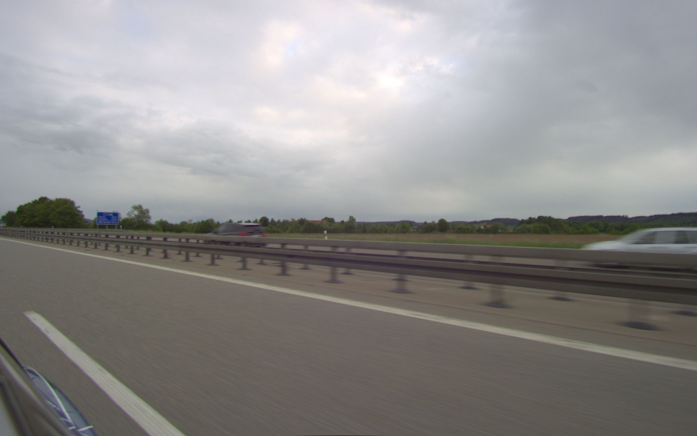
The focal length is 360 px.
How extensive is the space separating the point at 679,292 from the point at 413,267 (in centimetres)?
389

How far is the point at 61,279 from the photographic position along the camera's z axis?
9499 millimetres

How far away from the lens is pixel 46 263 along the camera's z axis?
13.7m

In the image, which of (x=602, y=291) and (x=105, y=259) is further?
(x=105, y=259)

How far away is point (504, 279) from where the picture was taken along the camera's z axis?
237 inches

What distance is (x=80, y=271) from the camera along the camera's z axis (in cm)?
1124

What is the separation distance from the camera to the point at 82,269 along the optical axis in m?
11.7

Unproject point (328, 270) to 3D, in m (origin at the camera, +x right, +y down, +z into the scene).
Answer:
(-0.51, 1.82, 12.58)

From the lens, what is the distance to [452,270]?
666cm

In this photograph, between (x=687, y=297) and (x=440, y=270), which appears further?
(x=440, y=270)

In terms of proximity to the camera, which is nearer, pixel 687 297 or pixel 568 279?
pixel 687 297

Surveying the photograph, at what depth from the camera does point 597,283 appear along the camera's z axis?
5.19 meters

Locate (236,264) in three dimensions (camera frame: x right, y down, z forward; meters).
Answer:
(-4.11, 1.78, 13.93)

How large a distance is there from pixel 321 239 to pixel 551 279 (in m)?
5.26

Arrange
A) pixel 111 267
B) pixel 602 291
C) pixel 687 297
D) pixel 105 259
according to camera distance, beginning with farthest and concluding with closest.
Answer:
pixel 105 259, pixel 111 267, pixel 602 291, pixel 687 297

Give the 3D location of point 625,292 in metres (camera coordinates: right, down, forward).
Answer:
(3.89, 1.01, 4.99)

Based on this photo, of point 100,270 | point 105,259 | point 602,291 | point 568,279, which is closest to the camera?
point 602,291

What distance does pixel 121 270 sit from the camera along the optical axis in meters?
11.4

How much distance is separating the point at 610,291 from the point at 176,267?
11.5 meters

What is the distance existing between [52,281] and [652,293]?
12.4 m

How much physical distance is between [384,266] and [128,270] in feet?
27.7

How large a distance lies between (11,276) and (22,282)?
1.83 m

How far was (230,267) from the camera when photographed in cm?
1203
